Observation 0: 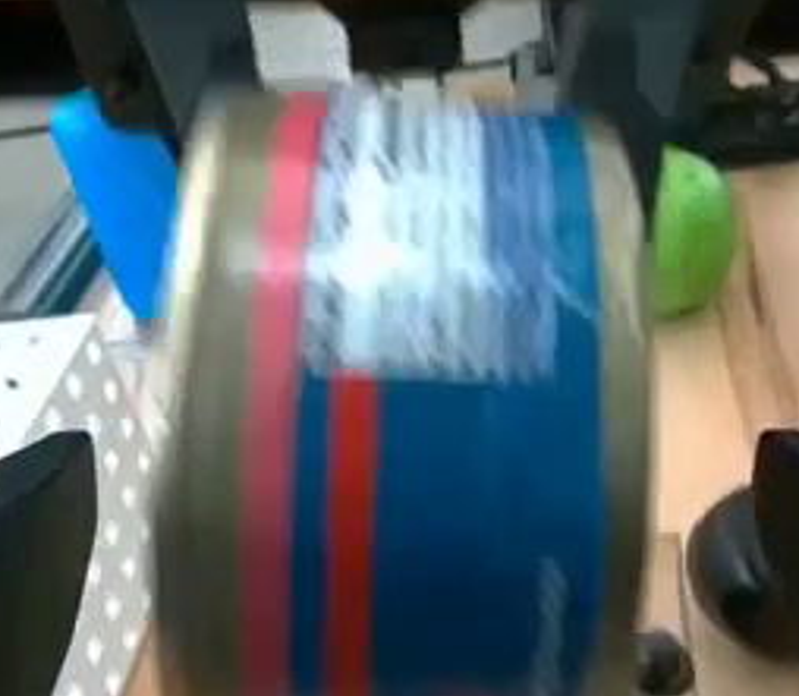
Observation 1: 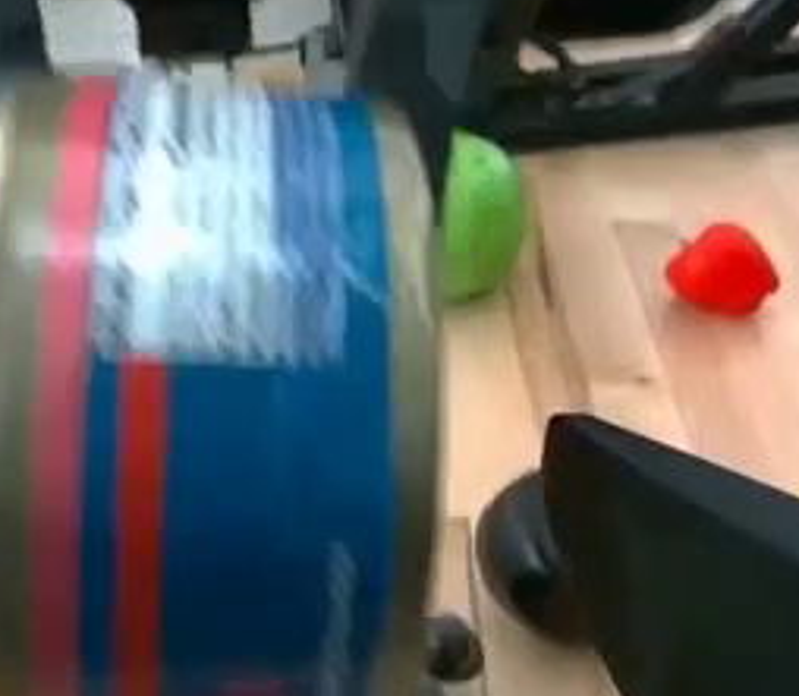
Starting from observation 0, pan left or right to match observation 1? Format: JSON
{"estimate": "right"}
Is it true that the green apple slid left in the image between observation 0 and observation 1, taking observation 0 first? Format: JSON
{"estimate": "yes"}
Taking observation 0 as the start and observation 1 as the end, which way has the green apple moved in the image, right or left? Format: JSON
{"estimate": "left"}
